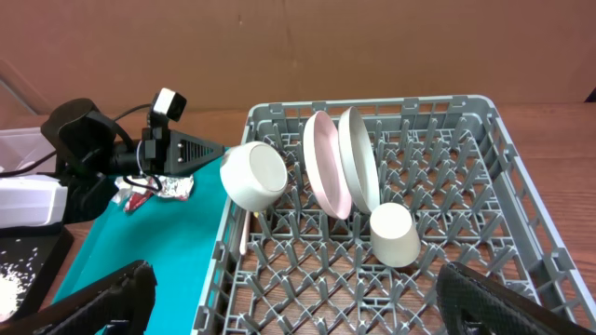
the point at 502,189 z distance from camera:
52.5 cm
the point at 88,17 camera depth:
68.3 cm
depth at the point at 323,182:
43.7 cm
